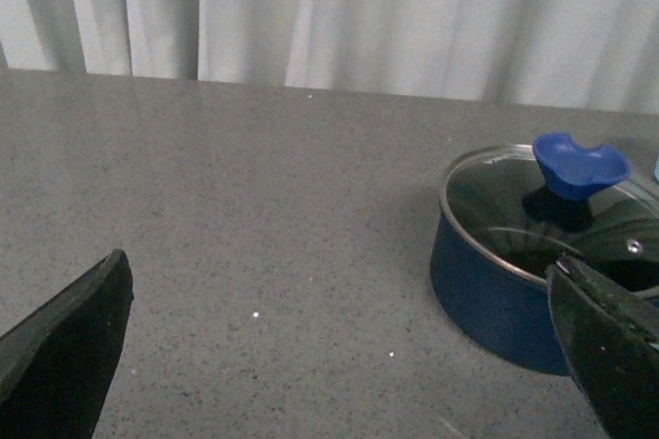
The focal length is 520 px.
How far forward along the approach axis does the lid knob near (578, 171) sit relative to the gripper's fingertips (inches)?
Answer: That'd be 8.7 inches.
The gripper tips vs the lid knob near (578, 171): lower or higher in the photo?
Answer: In the photo, the gripper tips appear lower than the lid knob near (578, 171).
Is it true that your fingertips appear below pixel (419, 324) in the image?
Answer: No.
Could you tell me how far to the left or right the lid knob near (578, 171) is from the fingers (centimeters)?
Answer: That's 18.8 centimeters to the right.
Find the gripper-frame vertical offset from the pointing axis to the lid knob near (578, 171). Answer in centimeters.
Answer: The gripper should go 11.0 centimeters down.
